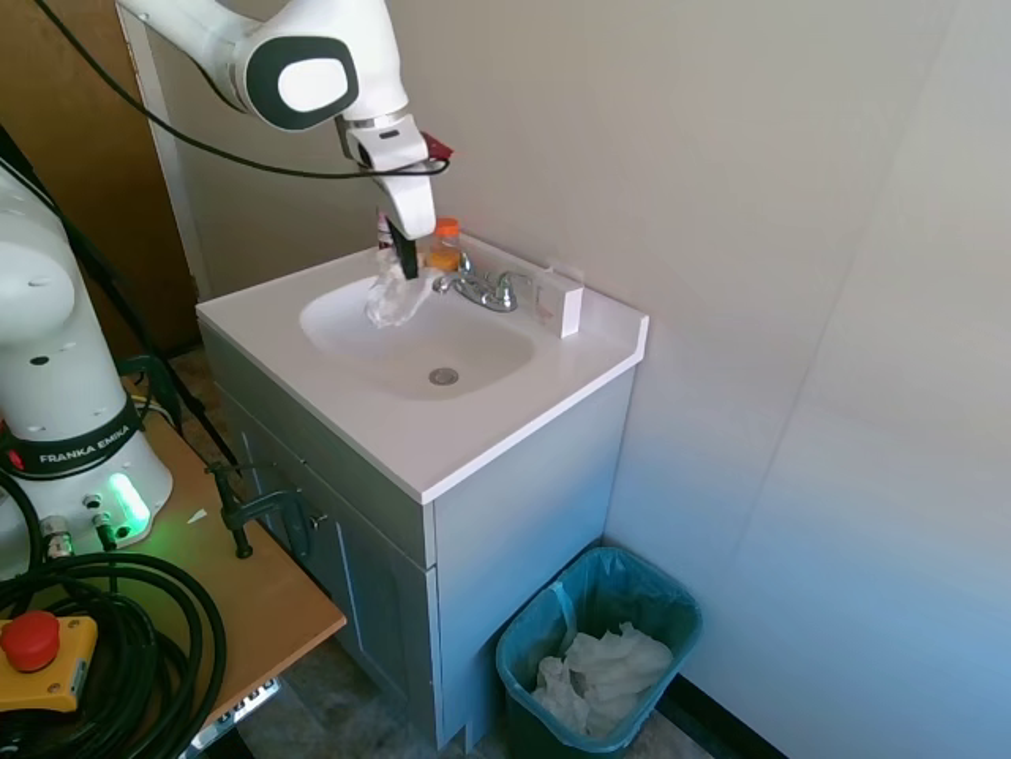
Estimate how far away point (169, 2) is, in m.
0.606
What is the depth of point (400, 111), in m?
0.686
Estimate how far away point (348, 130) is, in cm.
68.5
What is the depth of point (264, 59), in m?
0.581
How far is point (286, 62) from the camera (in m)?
0.583
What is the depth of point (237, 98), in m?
0.641
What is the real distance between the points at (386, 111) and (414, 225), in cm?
12.3
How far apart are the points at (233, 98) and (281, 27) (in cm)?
10.7
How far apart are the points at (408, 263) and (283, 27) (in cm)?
30.3
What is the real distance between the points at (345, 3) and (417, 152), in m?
0.151
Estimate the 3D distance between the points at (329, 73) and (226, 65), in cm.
11.2
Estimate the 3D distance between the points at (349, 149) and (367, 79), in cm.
8.0
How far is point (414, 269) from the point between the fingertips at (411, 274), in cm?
1.3
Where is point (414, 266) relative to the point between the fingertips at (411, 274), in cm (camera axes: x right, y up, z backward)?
0.6, 0.8, 1.4
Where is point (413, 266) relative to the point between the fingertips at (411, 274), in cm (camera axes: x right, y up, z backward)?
0.4, 0.8, 1.6
